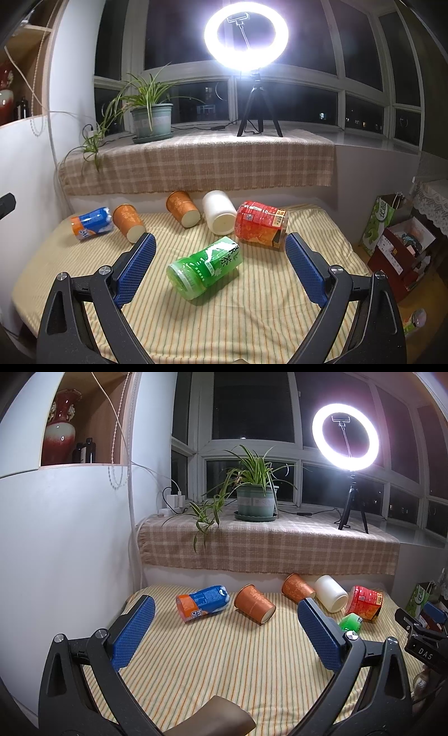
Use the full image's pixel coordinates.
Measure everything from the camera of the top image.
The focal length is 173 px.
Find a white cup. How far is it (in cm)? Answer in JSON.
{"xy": [219, 212], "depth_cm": 35.5}
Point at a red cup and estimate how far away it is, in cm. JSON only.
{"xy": [262, 224], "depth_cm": 30.6}
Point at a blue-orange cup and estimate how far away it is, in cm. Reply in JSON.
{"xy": [91, 223], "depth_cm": 34.4}
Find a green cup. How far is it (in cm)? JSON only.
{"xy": [204, 267], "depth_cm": 23.0}
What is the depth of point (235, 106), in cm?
106.1
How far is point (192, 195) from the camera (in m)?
0.465
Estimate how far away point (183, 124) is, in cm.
113.7
